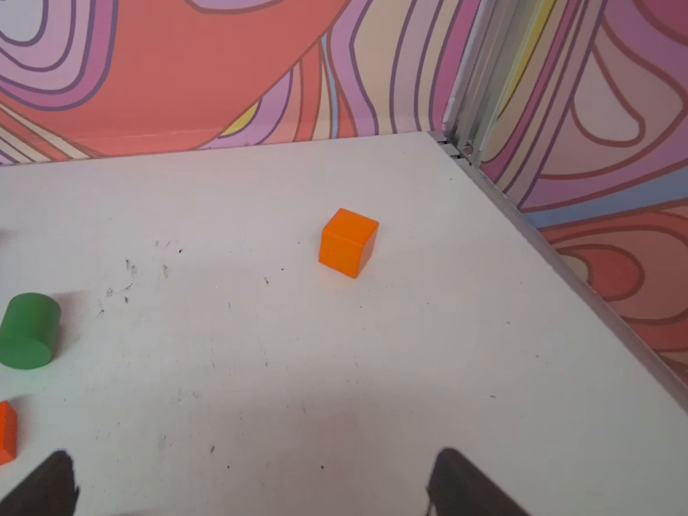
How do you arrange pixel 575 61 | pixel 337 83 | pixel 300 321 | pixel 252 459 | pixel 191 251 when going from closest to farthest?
1. pixel 252 459
2. pixel 300 321
3. pixel 191 251
4. pixel 575 61
5. pixel 337 83

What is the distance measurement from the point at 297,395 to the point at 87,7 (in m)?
0.36

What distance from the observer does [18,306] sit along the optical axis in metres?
0.19

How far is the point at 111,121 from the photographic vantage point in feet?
1.22

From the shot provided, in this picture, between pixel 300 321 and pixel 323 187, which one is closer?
pixel 300 321

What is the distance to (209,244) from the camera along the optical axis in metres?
0.29

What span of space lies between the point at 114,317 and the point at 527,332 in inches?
10.36

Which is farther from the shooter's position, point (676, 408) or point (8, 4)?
point (8, 4)

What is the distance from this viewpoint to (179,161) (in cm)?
36.2

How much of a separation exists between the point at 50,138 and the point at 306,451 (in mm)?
398

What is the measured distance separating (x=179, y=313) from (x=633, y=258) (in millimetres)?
352

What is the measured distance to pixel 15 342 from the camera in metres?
0.18

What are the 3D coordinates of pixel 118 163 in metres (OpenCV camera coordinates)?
(-0.225, -0.089, 0.347)

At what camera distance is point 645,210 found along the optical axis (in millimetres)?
354

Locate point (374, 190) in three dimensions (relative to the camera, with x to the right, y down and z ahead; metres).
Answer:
(0.023, -0.057, 0.365)

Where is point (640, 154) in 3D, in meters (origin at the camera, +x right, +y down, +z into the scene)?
(0.213, -0.073, 0.351)

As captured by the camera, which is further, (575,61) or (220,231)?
(575,61)

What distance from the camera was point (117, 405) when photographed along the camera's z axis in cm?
19.2

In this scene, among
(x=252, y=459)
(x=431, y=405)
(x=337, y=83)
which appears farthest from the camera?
(x=337, y=83)

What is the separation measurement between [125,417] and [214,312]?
80 mm

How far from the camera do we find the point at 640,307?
0.36 metres

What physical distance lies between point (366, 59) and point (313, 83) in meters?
0.06

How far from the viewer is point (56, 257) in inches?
10.01
